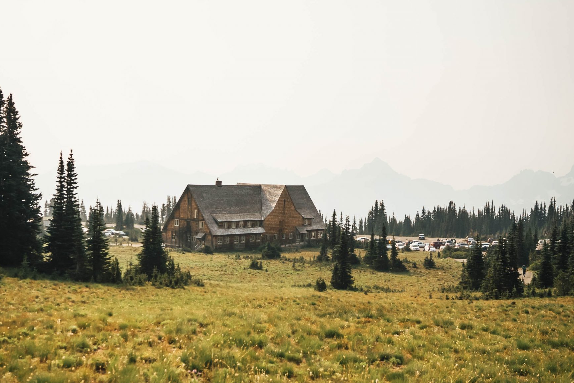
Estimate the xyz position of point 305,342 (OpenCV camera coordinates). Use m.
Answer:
(0.52, 4.53, 11.13)

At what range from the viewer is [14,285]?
21505 millimetres

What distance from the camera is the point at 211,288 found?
29.7m

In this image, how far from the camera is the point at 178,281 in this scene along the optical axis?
29.8m

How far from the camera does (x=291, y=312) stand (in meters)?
16.7

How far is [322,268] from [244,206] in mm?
26362

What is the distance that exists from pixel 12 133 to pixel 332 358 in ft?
131

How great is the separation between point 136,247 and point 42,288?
4940 centimetres

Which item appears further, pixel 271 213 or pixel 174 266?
pixel 271 213

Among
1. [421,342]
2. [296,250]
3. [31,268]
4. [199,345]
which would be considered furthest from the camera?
[296,250]

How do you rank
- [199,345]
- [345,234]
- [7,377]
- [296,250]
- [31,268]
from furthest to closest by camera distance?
[296,250], [345,234], [31,268], [199,345], [7,377]

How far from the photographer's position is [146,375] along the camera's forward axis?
749cm

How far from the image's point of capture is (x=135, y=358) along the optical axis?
27.9 feet

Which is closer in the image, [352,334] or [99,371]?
[99,371]

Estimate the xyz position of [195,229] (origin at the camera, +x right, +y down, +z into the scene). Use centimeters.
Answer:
(-1684, 706, 6686)

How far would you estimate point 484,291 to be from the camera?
34494 millimetres

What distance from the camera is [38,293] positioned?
19393 mm

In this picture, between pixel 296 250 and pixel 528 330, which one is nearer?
pixel 528 330

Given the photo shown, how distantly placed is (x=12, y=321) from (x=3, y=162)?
2821cm

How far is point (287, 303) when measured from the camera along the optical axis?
68.6ft

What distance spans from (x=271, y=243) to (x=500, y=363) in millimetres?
55920

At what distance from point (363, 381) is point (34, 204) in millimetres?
36704

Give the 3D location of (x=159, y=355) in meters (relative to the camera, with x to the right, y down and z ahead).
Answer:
(-3.21, 4.11, 8.96)
